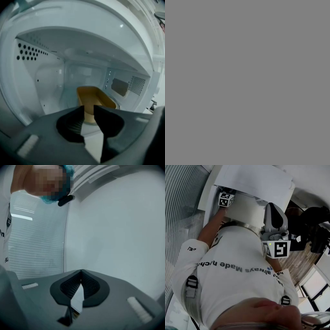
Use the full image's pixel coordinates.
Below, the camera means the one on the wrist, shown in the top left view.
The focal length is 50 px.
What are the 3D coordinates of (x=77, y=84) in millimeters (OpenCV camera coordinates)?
(-35, 18, 367)

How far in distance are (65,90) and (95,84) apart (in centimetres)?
24.1

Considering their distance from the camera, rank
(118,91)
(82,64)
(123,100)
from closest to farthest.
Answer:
(123,100), (118,91), (82,64)

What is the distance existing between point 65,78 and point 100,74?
27.1cm

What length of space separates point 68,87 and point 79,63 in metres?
0.19

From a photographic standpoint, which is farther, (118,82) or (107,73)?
(107,73)

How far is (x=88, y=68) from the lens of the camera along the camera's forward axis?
0.35m

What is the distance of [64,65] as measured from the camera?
0.31 meters

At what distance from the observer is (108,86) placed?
337mm

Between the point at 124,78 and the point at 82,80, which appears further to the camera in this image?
the point at 82,80

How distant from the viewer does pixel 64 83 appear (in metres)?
0.34

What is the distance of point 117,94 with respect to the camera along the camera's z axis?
0.823ft

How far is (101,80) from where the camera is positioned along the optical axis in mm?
387

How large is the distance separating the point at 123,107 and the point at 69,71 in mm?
404

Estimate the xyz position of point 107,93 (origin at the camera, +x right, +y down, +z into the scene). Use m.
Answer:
(0.185, 0.082, 0.335)

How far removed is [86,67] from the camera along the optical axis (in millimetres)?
342

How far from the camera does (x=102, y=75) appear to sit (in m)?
0.37
